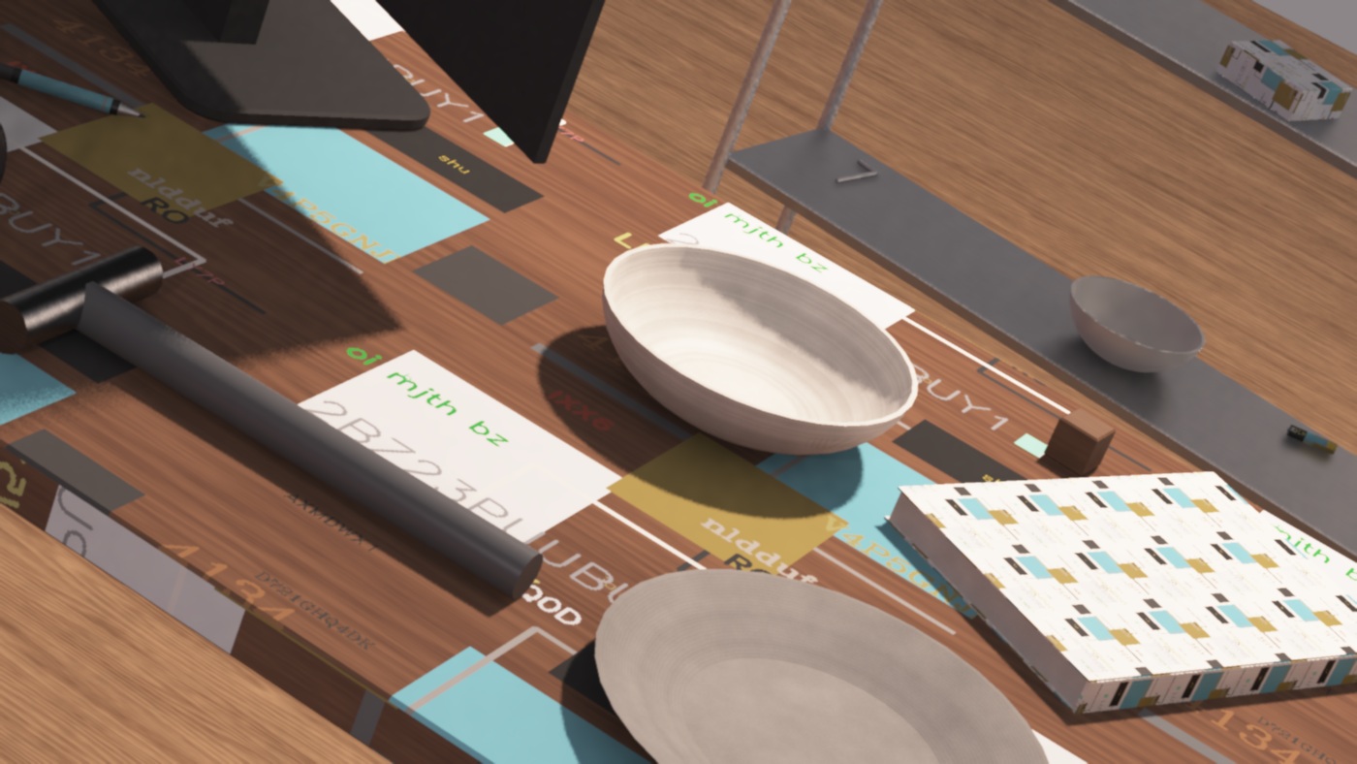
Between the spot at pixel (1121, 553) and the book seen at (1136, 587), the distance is 0.03m.
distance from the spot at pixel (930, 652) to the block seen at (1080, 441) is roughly 0.30m
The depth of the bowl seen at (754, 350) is 1.79m.
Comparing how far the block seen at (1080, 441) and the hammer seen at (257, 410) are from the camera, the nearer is the hammer.
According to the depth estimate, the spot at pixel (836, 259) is 4.31m from the camera.
